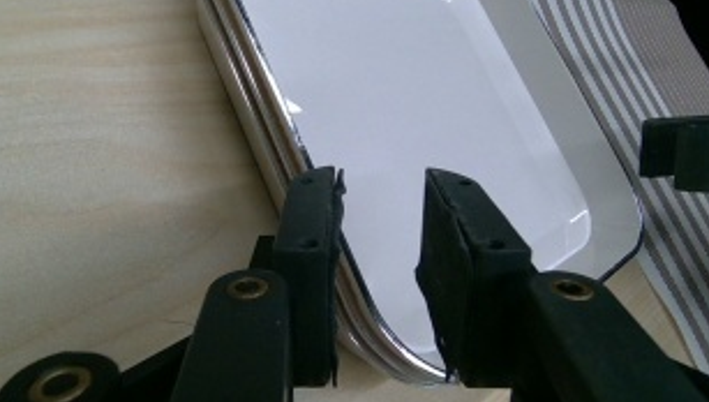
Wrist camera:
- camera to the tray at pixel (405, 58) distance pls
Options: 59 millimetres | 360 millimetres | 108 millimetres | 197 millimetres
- 197 millimetres
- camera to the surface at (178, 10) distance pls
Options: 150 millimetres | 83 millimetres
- 150 millimetres
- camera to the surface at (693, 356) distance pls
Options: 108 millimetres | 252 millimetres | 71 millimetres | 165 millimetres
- 252 millimetres
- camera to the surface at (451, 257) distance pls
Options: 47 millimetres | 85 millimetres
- 85 millimetres
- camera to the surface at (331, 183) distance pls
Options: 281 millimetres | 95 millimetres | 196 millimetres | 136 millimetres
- 95 millimetres
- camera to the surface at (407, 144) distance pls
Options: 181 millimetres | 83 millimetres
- 181 millimetres
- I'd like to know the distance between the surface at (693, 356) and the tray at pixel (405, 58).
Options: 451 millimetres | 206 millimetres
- 206 millimetres
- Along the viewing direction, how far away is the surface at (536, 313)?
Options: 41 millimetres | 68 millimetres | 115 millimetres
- 68 millimetres
